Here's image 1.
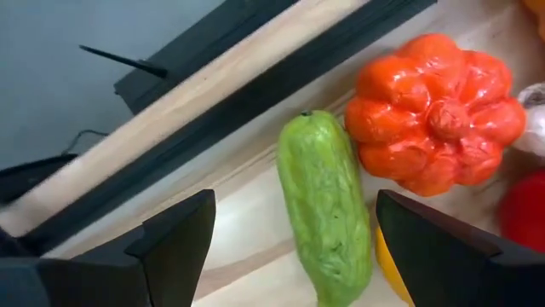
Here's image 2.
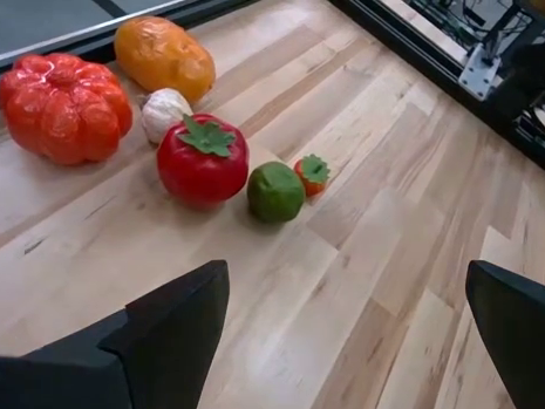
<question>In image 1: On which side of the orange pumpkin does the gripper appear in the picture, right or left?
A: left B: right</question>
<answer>A</answer>
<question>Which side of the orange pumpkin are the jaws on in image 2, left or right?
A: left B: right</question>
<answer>B</answer>
